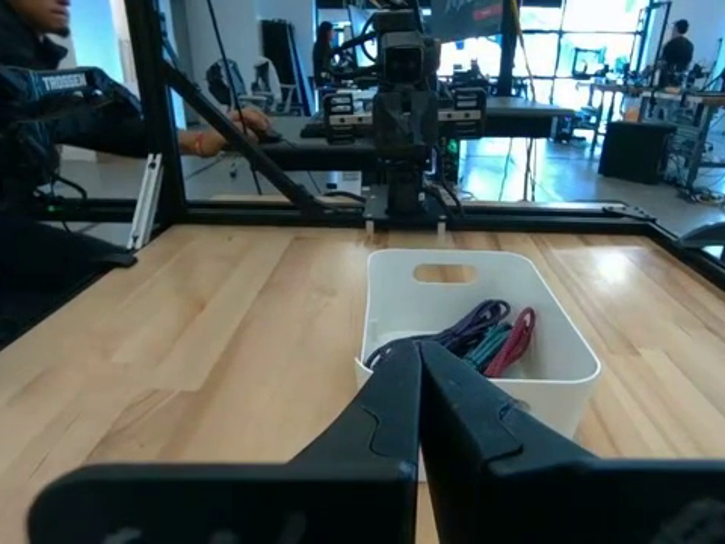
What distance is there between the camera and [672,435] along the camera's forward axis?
338mm

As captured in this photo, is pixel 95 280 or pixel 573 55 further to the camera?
pixel 573 55

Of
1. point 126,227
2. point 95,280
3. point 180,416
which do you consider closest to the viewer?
point 180,416

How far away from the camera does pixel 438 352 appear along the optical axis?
0.097 m

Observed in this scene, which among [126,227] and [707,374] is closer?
[707,374]

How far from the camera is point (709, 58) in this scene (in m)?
3.990

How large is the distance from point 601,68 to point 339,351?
4.811m

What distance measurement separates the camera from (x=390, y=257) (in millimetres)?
439

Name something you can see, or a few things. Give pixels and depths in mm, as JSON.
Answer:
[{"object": "table", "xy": [227, 333], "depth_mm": 463}]

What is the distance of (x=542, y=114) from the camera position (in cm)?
108.9

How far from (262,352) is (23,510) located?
195mm

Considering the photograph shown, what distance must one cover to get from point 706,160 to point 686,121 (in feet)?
1.360

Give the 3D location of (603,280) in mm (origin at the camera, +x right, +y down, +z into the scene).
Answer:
(289, 10, 577)

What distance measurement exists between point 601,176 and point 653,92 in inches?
36.83

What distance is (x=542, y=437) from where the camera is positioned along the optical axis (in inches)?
2.49

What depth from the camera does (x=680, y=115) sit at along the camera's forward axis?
4.488 meters

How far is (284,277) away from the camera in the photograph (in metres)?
0.584

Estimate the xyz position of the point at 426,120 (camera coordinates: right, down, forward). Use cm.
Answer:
(7.1, -16.6, 53.7)
